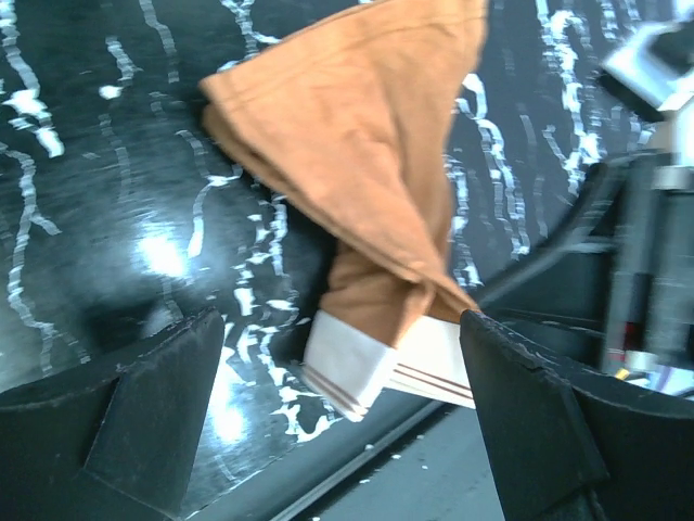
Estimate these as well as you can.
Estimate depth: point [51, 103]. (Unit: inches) 6.7 in
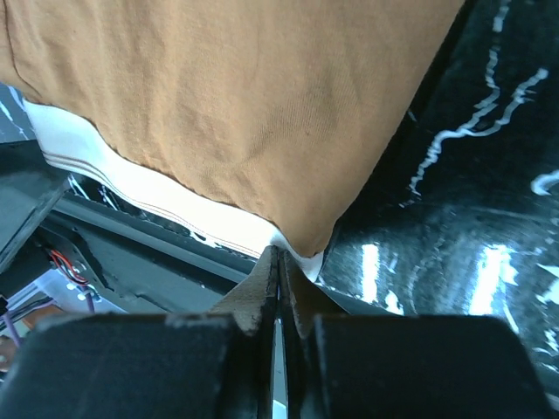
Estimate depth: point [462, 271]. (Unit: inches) 4.4 in
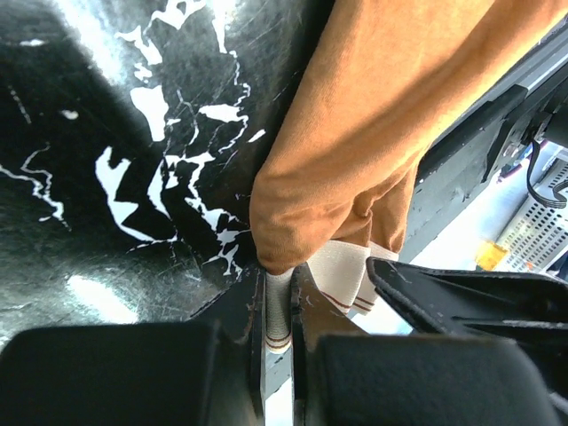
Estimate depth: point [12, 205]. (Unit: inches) 2.9 in
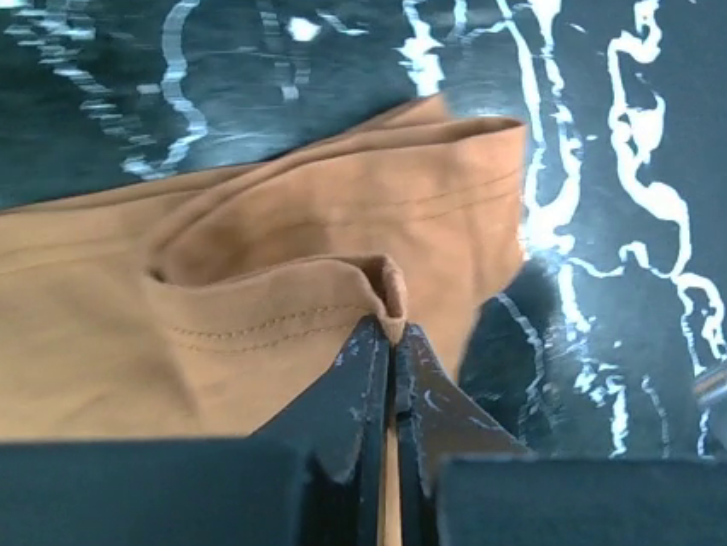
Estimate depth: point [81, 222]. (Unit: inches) 7.0 in
